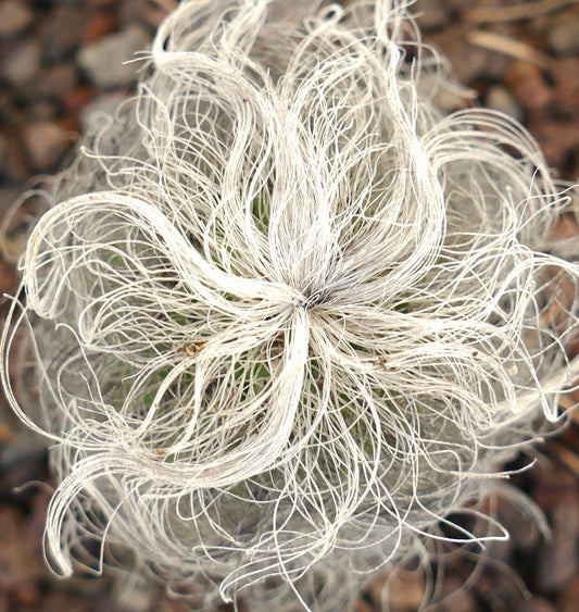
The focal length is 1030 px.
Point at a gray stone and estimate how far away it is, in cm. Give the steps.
Position in the image: (114, 57)
Endpoints: (88, 76), (147, 33)
Apparent size = sqrt((147 - 88)^2 + (76 - 33)^2) = 73 px
True size ≈ 1.9 cm
Distance = focal length * true size / apparent size = 1030 * 1.9 / 73 = 26.8 cm
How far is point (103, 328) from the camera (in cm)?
20.0
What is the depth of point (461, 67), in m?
0.267
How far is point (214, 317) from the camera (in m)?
0.195
